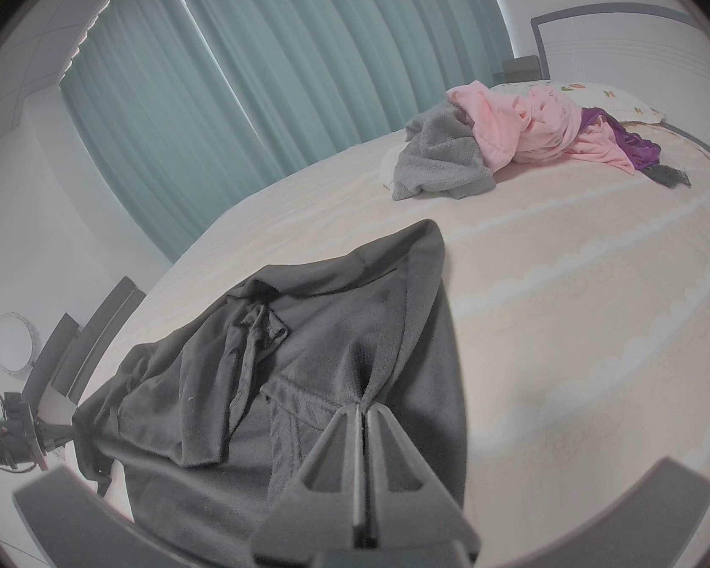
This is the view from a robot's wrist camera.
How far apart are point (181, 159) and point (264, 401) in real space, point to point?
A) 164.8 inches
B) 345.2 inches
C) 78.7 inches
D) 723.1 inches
C

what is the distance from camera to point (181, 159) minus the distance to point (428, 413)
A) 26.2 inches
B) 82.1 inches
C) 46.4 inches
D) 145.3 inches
C

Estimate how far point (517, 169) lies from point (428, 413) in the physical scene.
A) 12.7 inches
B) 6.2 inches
A

